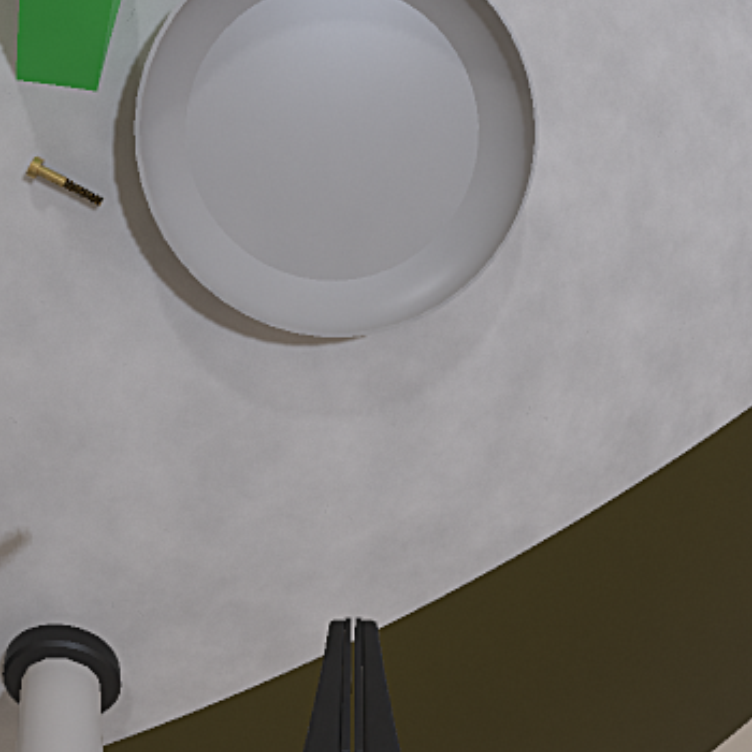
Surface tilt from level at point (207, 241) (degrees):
35
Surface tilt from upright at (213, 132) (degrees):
90
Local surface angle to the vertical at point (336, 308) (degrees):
50
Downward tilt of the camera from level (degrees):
61
